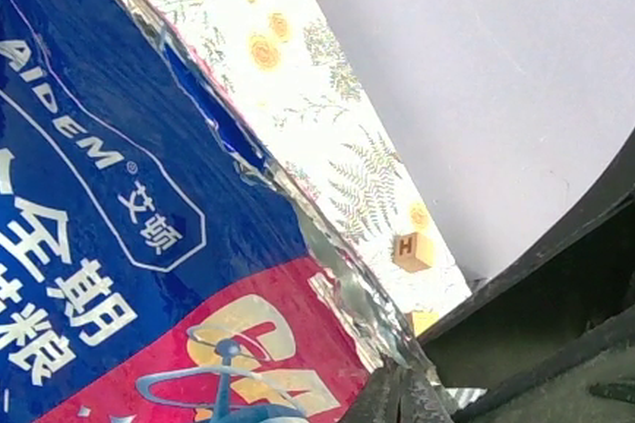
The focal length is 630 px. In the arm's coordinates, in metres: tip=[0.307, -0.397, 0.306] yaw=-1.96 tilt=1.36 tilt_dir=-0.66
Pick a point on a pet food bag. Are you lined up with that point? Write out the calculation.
Pet food bag: pixel (3, 236)
Going straight down, the gripper lands at: (295, 398)
Error right in the picture ~ -0.066 m
Error up in the picture ~ 0.034 m
Picture right, in the arm's axes = (cos(yaw), sin(yaw)) = (cos(-1.96), sin(-1.96)) = (-0.379, -0.925)
Picture up, in the arm's axes = (-sin(yaw), cos(yaw)) = (0.925, -0.379)
Move = error right * picture right + error up * picture up = -0.066 * (-0.379, -0.925) + 0.034 * (0.925, -0.379) = (0.056, 0.048) m
Target = tip + move = (0.307, -0.397) + (0.056, 0.048) = (0.363, -0.349) m
Length of the move = sqrt(0.056**2 + 0.048**2) = 0.074 m
Lined up (within 0.02 m)? 0.074 >= 0.02, so no
